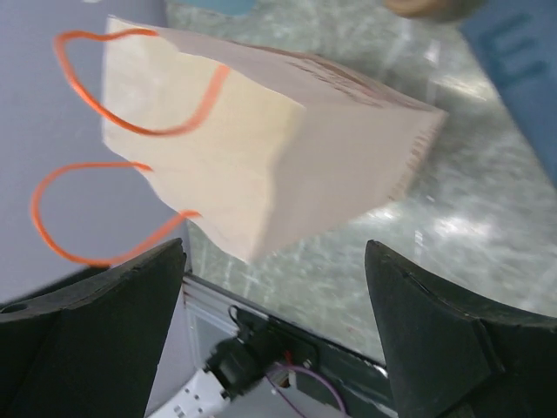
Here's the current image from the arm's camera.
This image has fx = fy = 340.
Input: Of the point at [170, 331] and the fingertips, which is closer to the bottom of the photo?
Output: The point at [170, 331] is closer to the bottom edge than the fingertips.
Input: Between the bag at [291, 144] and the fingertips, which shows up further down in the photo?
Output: In the photo, the fingertips appear further down.
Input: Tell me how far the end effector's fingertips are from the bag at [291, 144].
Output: The gap is 0.068 m.
